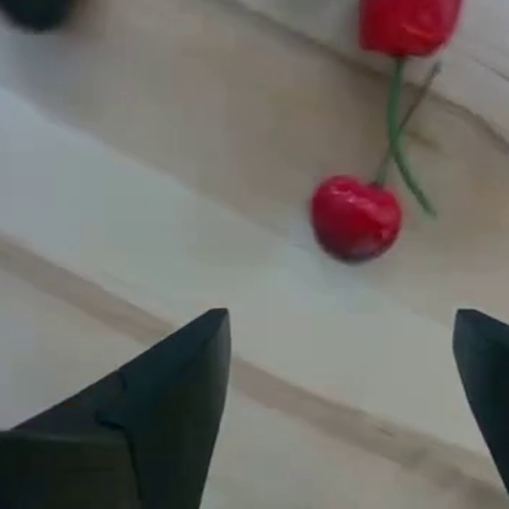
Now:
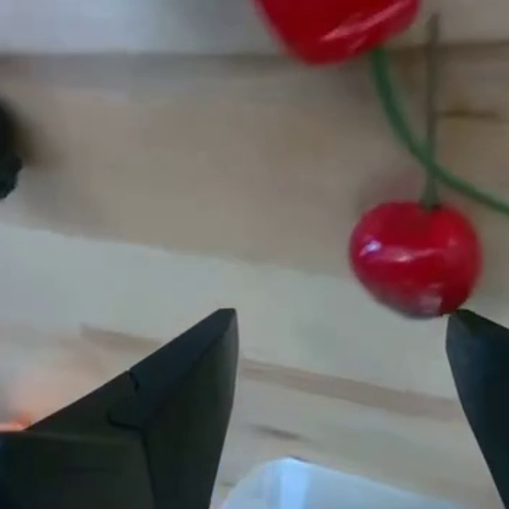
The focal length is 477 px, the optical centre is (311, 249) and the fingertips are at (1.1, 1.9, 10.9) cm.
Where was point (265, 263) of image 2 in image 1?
[218, 199]
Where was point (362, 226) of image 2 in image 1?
[331, 182]
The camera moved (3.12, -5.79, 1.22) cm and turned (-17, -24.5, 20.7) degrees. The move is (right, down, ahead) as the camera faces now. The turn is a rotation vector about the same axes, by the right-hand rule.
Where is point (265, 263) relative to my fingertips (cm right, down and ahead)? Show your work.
Match in image 1: (218, 199)
Lens distortion: small
Without the rotation = (218, 199) rotated by (17, 24.5, -20.7) degrees = (383, 49)
Disparity in y = 49 - 263 = -214 px
Pixels from centre = 49 - 249 = -200 px
Depth = (focal length * move down - pixels from centre * move ahead) / disparity = (477 * (-5.79) - (-200) * 1.22) / (-214) = (-2761.83 - (-244)) / (-214) = -2517.83 / (-214) = 11.8 cm
Right of the camera = (x - centre x) * depth / focal length = (265 - 311) * 11.8 / 477 = -1.1 cm
Down from the camera = (y - centre y) * depth / focal length = (263 - 249) * 11.8 / 477 = 0.3 cm
From the fingertips = (right, down, depth) - fingertips = (-1.1, 0.3, 11.8) - (1.1, 1.9, 10.9) = (-2.2, -1.6, 0.9) cm
Between the fingers? maybe
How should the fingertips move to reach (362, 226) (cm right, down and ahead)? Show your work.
Match in image 1: (331, 182)
Lens distortion: small
Without the rotation = (331, 182) rotated by (17, 24.5, -20.7) degrees = (501, -35)
Disparity in y = -35 - 226 = -261 px
Pixels from centre = -35 - 249 = -284 px
Depth = (focal length * move down - pixels from centre * move ahead) / disparity = (477 * (-5.79) - (-284) * 1.22) / (-261) = (-2761.83 - (-346.48)) / (-261) = -2415.35 / (-261) = 9.3 cm
Right of the camera = (x - centre x) * depth / focal length = (362 - 311) * 9.3 / 477 = 1.0 cm
Down from the camera = (y - centre y) * depth / focal length = (226 - 249) * 9.3 / 477 = -0.4 cm
From the fingertips = (right, down, depth) - fingertips = (1.0, -0.4, 9.3) - (1.1, 1.9, 10.9) = (-0.1, -2.3, -1.6) cm
Between the fingers? no
